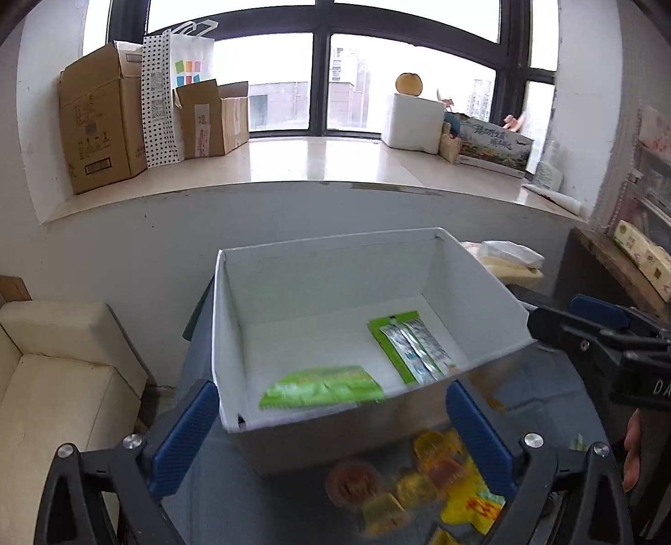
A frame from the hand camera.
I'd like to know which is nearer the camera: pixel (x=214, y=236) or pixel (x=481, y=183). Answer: pixel (x=214, y=236)
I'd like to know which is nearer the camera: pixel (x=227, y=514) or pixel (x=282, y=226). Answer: pixel (x=227, y=514)
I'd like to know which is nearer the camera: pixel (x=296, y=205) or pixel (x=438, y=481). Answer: pixel (x=438, y=481)
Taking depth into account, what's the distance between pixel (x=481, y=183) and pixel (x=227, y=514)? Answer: roughly 75.3 cm
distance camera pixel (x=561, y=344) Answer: roughly 10.2 cm
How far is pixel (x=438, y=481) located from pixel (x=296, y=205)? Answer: roughly 45.4 cm
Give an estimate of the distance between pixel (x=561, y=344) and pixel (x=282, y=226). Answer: roughly 46.7 cm
